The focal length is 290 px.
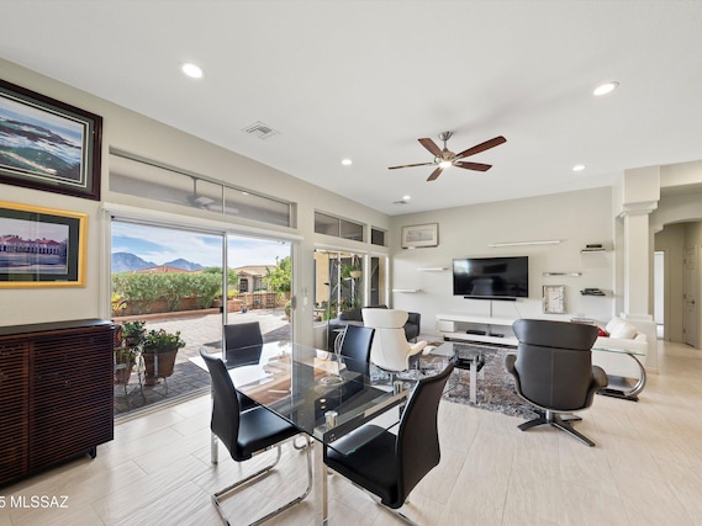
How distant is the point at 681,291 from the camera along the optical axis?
6.12 meters

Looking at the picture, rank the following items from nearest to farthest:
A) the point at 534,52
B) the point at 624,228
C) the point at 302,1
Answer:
the point at 302,1 → the point at 534,52 → the point at 624,228

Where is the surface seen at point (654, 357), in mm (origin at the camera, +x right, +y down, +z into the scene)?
(4444, 1390, 4228)

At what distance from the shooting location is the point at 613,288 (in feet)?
16.5

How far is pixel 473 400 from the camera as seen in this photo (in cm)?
328

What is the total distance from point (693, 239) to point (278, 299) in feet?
27.0

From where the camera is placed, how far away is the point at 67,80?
244cm

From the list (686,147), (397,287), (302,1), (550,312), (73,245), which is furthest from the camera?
(397,287)

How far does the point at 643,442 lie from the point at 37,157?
5531 mm

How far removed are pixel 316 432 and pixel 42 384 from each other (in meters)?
2.06

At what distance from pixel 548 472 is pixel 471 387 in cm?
120

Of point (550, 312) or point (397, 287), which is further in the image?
point (397, 287)

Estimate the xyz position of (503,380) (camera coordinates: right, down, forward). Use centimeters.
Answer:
(206, 158, 393)

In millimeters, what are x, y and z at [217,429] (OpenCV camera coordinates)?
(-858, 1072, 1902)

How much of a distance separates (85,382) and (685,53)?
16.4ft

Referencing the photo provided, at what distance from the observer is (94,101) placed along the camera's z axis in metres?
2.64

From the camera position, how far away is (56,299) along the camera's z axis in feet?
7.94

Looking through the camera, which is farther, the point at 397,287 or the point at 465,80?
the point at 397,287

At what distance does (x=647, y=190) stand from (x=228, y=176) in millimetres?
5871

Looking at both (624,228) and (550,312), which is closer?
(624,228)

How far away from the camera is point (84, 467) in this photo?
223 cm

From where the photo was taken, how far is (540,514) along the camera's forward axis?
1.77m

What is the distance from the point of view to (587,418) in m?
2.95
